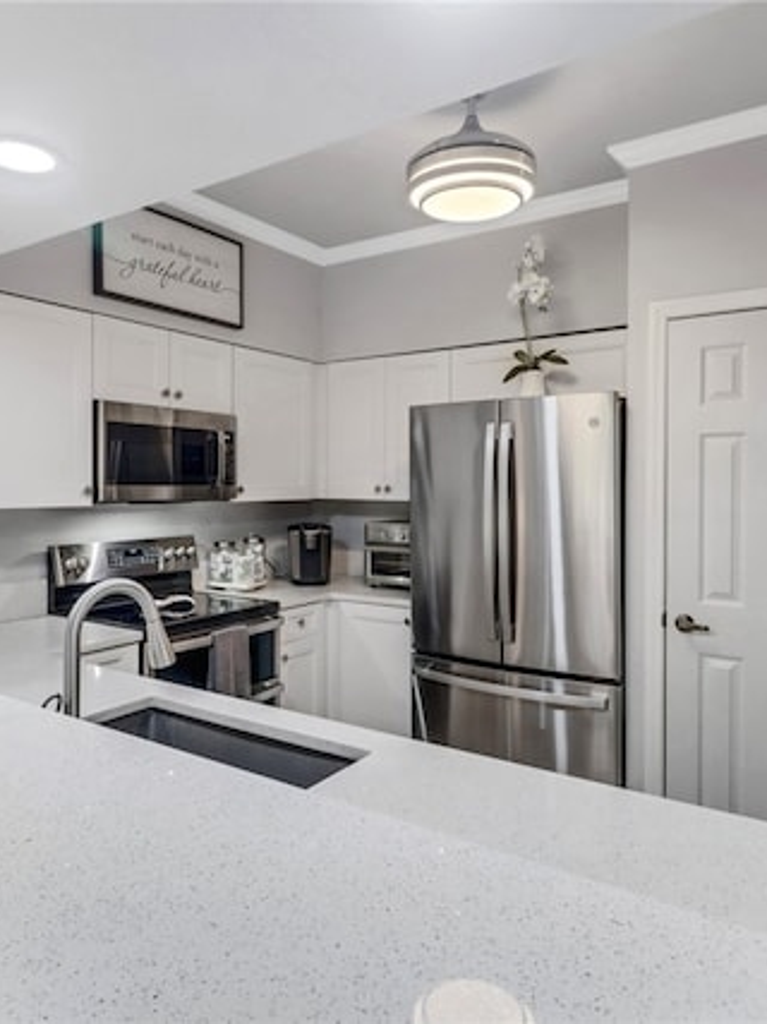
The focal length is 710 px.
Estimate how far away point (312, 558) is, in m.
3.74
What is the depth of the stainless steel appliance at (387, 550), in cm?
374.5
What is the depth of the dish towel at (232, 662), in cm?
286.7
